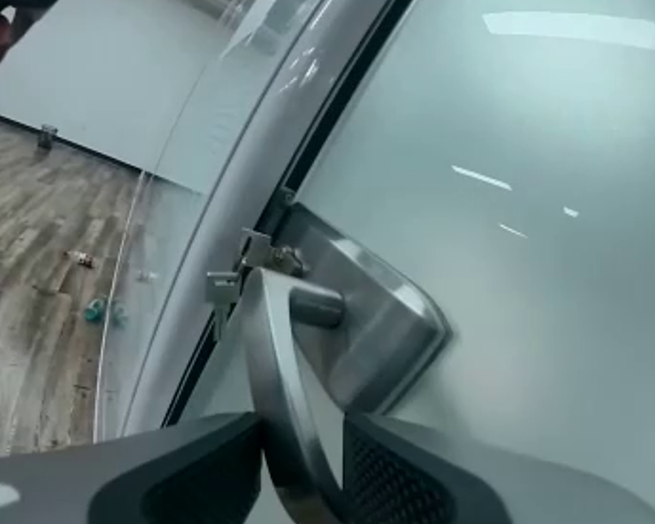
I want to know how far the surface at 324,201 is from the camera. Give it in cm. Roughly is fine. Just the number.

20

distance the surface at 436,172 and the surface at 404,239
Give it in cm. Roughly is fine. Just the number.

4

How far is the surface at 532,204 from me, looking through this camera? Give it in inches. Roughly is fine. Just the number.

4

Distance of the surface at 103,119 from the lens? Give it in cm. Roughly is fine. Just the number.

295

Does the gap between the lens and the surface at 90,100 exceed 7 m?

No.

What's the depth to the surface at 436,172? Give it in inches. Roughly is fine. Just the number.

5

